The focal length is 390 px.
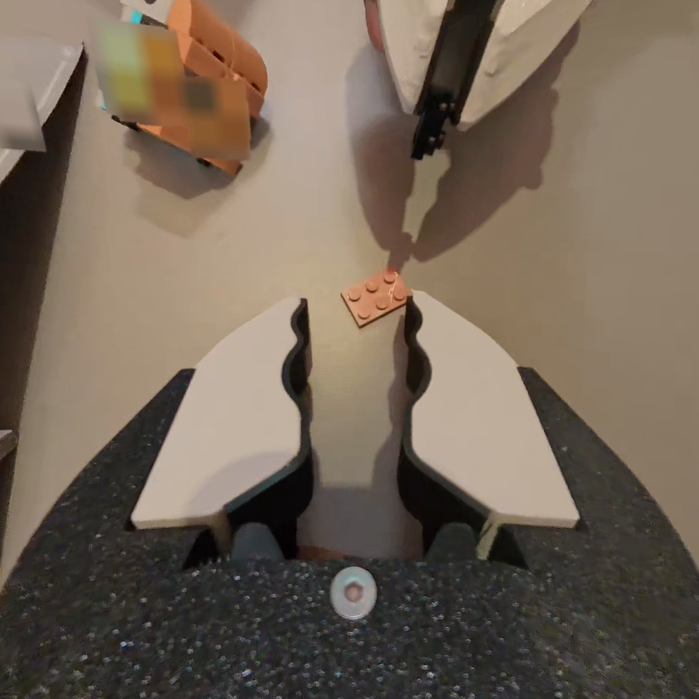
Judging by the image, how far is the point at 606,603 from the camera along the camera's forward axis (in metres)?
0.054

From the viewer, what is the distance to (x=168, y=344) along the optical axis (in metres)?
0.149

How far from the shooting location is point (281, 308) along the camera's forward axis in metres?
0.117

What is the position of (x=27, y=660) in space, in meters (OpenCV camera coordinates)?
(-0.039, 0.037, 0.051)

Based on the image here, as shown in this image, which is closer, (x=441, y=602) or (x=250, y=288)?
(x=441, y=602)

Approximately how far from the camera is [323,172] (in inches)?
6.44

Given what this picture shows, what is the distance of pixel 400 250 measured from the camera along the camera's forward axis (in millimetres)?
161

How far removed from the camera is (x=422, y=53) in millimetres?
92

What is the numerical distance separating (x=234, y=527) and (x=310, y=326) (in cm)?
9.6

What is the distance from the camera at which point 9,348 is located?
145mm

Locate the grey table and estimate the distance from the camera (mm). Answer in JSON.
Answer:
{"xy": [646, 315], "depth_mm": 165}

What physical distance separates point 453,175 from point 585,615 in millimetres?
163

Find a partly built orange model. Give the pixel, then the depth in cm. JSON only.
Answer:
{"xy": [219, 28], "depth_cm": 12.9}

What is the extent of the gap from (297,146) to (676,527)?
217mm

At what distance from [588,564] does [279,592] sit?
0.144 feet

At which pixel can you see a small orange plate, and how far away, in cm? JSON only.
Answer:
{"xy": [375, 297], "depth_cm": 15.5}

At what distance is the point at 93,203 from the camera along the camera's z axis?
15.4 centimetres

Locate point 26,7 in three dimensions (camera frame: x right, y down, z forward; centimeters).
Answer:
(-14.0, -14.9, 16.3)

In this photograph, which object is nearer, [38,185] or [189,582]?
[189,582]
